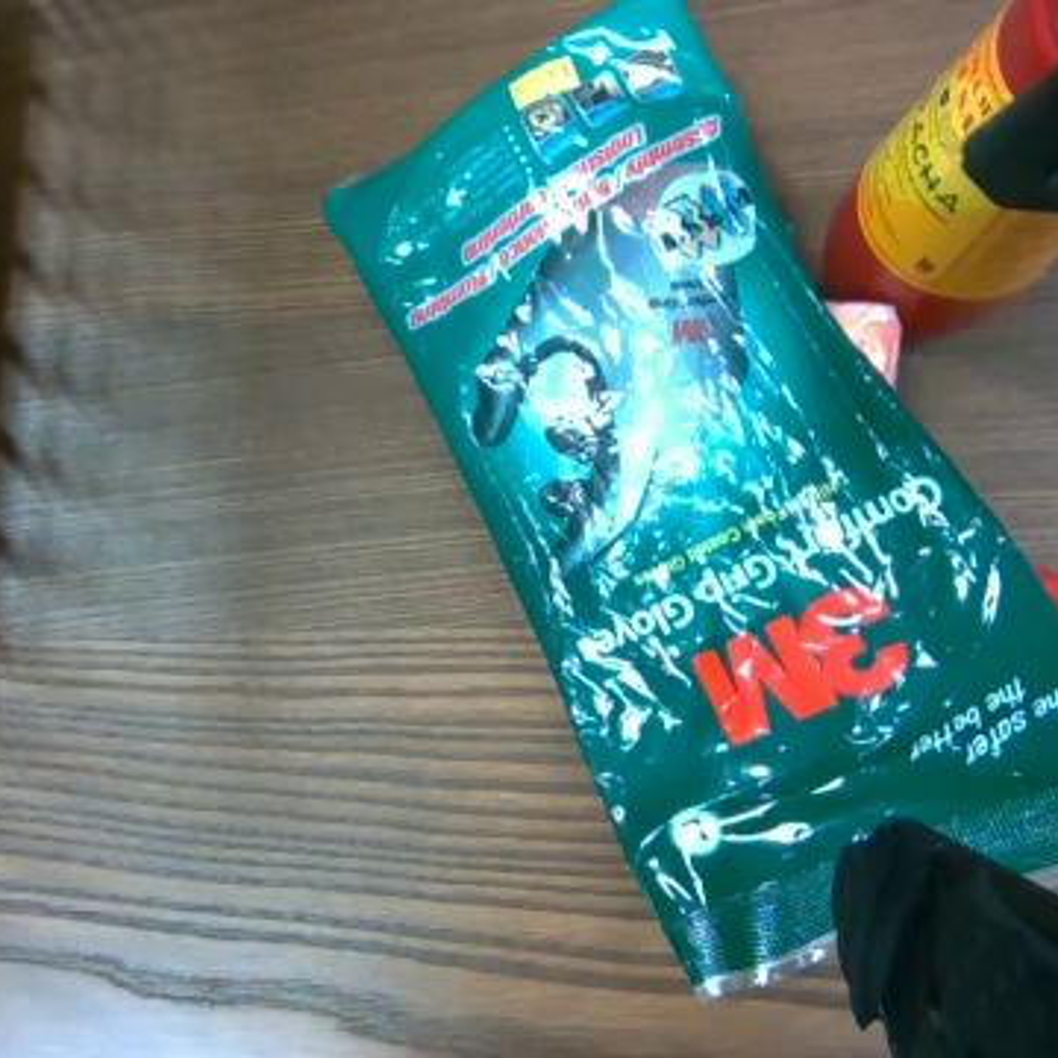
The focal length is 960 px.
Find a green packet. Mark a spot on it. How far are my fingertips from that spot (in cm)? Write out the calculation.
Where the fingertips would meet: pixel (399, 869), depth ≈ 9.5 cm
Green packet: pixel (821, 662), depth ≈ 27.2 cm
Forward = object depth - fingertip depth = 27.2 - 9.5 = 17.7 cm
Right of the fingertips ≈ 11.9 cm
Down from the fingertips ≈ 0.4 cm
Straight-line distance = √(forward² + right² + down²) = √(17.7² + 11.9² + 0.4²) = 21.3 cm
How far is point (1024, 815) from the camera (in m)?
0.250
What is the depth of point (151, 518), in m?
0.352
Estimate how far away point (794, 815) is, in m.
0.275
